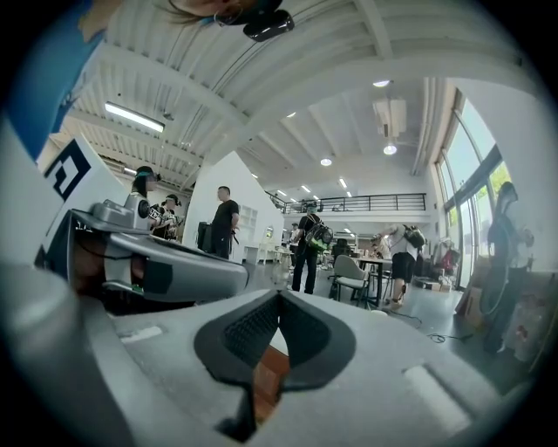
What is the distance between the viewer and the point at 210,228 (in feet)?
8.652

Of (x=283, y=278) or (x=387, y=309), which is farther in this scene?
(x=283, y=278)

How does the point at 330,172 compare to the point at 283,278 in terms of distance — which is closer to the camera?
the point at 283,278

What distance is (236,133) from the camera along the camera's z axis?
5.883ft

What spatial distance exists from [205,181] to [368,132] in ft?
19.889

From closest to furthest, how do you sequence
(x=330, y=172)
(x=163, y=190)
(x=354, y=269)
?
(x=354, y=269) → (x=163, y=190) → (x=330, y=172)

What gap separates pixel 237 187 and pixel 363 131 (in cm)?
530.2

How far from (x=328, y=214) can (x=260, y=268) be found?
14.265 feet

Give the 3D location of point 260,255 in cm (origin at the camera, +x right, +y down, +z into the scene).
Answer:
(-78.3, 114.4, 486.1)

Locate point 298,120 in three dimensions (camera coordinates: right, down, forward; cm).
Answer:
(68.0, -404.5, 423.5)

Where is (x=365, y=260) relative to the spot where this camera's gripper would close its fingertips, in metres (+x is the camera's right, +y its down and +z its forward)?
(1.400, 0.529, 1.793)

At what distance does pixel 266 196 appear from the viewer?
5017 millimetres

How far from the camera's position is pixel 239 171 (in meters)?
3.863

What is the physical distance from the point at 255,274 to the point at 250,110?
10.899 feet

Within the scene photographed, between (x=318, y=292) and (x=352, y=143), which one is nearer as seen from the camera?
(x=318, y=292)

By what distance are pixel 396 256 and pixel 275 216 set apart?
4.558m

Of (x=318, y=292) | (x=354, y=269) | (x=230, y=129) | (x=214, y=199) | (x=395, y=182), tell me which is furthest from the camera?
(x=395, y=182)

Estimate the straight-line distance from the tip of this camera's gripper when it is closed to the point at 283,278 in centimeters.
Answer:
325.7

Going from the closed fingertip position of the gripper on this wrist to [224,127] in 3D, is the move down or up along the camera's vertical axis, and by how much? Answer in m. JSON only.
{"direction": "up", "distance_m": 1.752}

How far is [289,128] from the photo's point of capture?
4740mm

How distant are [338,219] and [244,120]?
5.688 metres

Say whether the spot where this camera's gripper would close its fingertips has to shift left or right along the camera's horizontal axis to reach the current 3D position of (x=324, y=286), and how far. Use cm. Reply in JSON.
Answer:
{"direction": "right", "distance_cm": 101.6}

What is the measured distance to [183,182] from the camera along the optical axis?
4.053m

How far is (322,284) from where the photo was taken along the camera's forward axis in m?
2.982

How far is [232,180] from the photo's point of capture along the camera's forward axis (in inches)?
142.96

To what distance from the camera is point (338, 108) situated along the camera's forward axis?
3.417 meters

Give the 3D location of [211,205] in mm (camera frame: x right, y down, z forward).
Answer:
(-1651, -465, 2888)
